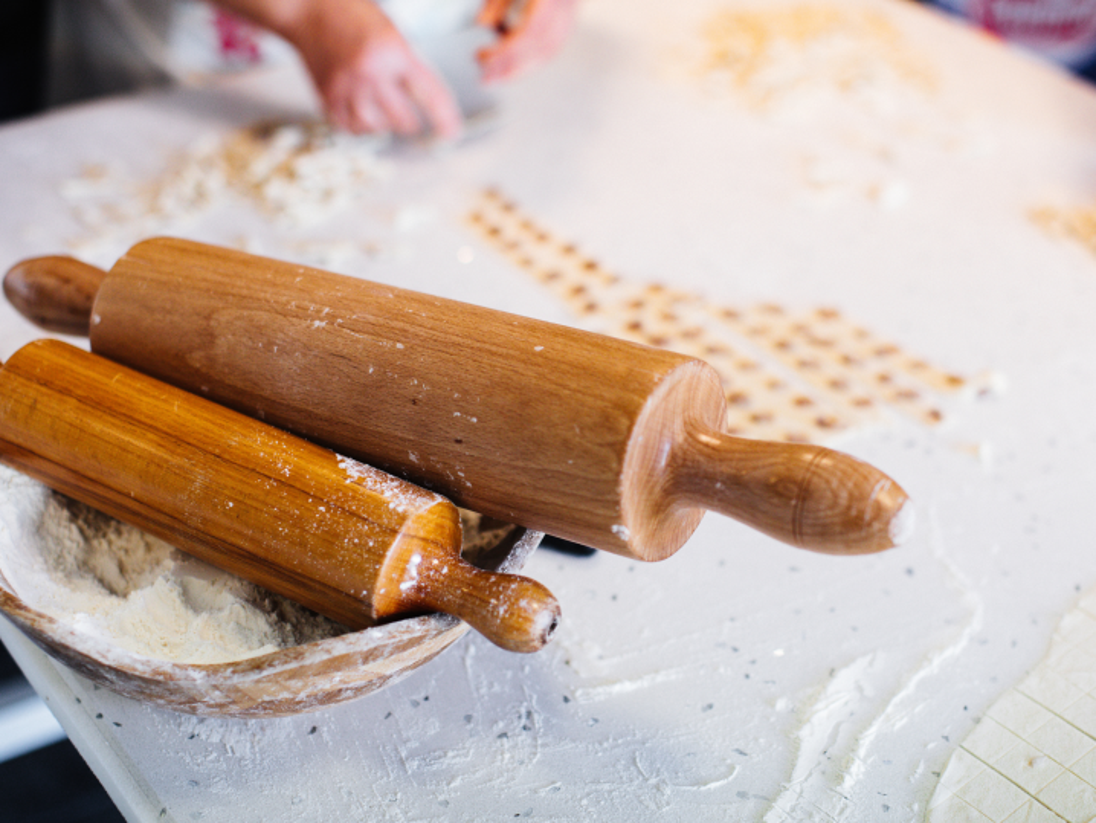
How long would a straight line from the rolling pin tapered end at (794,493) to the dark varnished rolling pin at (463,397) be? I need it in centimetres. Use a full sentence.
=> The vector from the rolling pin tapered end at (794,493) to the dark varnished rolling pin at (463,397) has a length of 14.2 centimetres.
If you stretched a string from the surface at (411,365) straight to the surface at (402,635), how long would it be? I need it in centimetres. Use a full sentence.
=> The estimated distance from the surface at (402,635) to the surface at (411,365) is 11.6 centimetres.
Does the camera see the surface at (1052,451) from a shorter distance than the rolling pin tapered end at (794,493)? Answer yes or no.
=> No.
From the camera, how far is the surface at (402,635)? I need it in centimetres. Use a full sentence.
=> The distance between the lens and the surface at (402,635) is 45.5 centimetres.
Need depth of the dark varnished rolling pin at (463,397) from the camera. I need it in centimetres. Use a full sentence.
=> The z-distance from the camera to the dark varnished rolling pin at (463,397) is 49.1 centimetres.
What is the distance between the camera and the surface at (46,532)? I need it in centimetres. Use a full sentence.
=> From where the picture was taken, the surface at (46,532) is about 52.8 centimetres away.
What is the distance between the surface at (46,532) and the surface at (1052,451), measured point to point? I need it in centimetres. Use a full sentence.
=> The actual distance between the surface at (46,532) and the surface at (1052,451) is close to 54.2 centimetres.
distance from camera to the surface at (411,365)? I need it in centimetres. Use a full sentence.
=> Judging by eye, the surface at (411,365) is 50.1 centimetres from the camera.
